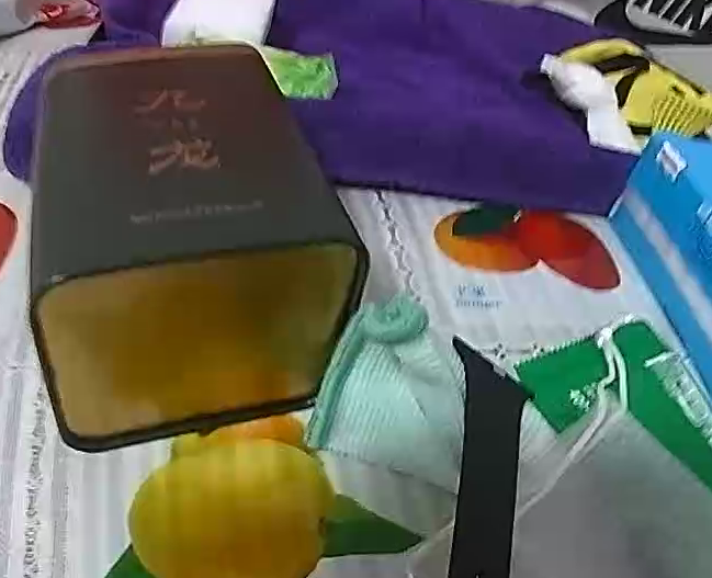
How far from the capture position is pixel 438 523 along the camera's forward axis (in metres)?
0.172

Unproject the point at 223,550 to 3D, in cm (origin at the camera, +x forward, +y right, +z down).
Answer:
(15.7, -3.4, 6.3)

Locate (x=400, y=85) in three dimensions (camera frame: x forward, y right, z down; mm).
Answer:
(366, 22, -115)

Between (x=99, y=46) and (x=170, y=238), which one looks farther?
(x=99, y=46)

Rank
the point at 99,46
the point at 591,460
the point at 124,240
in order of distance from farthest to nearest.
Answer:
1. the point at 99,46
2. the point at 591,460
3. the point at 124,240

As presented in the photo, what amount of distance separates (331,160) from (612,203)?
5.27 inches

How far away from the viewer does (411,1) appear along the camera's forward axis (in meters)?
0.412

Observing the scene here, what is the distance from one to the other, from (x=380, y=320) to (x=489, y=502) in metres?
0.047

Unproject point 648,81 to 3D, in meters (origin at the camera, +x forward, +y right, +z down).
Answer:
(0.374, 0.170, -0.136)

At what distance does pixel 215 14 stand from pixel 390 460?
25.3cm

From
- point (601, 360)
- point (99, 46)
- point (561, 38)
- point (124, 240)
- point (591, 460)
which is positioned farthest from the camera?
point (561, 38)

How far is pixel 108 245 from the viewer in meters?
0.142

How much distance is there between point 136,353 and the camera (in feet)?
0.510

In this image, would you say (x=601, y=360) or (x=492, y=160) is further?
(x=492, y=160)

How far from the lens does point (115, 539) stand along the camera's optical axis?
0.505 feet

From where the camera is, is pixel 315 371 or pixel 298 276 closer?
pixel 298 276

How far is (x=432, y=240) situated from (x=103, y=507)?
163mm

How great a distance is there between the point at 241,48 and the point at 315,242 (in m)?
0.113

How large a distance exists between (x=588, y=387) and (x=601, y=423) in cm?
1.3

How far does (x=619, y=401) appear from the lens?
175 mm

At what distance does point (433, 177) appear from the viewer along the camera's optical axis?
284 millimetres

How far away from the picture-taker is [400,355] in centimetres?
15.9

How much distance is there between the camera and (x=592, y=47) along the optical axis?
40.0cm
